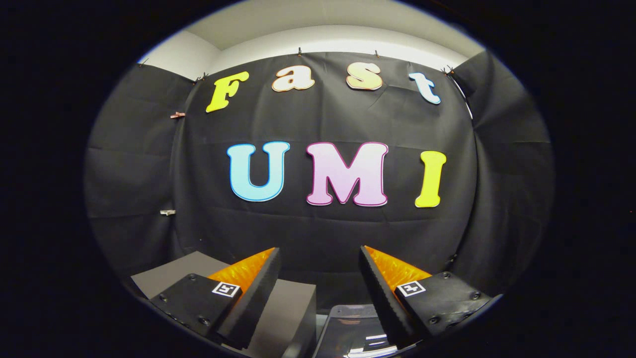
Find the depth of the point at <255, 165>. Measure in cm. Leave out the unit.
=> 73.2
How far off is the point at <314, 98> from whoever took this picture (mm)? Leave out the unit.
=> 710
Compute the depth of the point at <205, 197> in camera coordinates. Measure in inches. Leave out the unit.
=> 29.6
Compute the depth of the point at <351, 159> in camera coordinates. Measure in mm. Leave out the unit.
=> 714
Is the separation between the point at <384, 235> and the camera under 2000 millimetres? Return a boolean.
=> True
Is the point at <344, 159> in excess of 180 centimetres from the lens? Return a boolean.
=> False
